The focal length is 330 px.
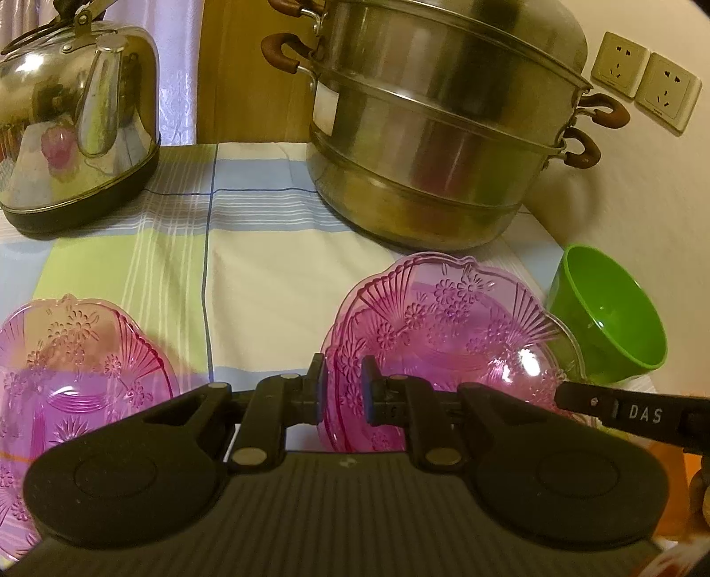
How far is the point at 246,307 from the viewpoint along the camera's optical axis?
0.794 feet

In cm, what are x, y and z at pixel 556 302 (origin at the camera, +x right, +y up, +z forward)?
(18.3, -1.9, 24.5)

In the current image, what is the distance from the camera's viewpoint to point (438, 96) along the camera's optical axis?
20.9cm

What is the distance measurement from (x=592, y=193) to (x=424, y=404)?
45.7cm

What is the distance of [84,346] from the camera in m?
0.168

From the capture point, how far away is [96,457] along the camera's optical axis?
4.8 cm

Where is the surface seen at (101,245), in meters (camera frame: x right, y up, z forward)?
(-0.230, 0.034, 0.249)

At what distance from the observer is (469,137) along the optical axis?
0.738 feet

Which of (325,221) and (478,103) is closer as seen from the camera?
(478,103)

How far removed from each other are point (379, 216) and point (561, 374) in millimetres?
201

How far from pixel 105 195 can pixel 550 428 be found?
0.362 metres

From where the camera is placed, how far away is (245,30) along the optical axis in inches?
12.27

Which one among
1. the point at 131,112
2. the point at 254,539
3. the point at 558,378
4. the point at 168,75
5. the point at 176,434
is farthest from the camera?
the point at 168,75

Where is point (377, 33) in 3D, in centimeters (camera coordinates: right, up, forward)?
(2.4, 18.4, 19.4)

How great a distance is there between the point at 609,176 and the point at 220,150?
1.760ft

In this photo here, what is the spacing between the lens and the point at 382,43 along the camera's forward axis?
0.198 m

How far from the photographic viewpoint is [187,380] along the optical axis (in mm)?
191

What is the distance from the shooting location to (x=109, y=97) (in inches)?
6.74

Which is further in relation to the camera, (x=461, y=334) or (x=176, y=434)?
(x=461, y=334)

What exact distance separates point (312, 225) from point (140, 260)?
0.551 ft

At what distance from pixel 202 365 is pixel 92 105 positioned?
21.4 cm

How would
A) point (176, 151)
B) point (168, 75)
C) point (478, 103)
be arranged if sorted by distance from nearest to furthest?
point (478, 103)
point (168, 75)
point (176, 151)

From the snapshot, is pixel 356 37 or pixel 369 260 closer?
pixel 356 37
